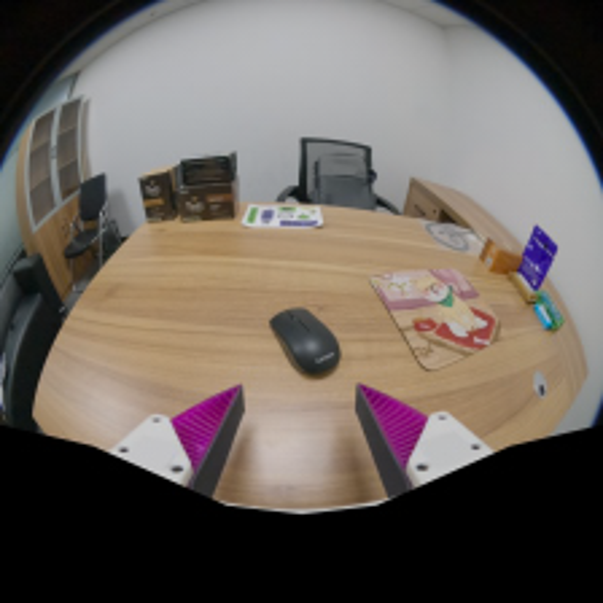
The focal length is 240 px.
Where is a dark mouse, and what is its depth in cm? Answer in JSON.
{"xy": [308, 343], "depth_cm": 27.2}
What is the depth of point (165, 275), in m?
0.386
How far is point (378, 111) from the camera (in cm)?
117.7
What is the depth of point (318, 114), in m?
1.232
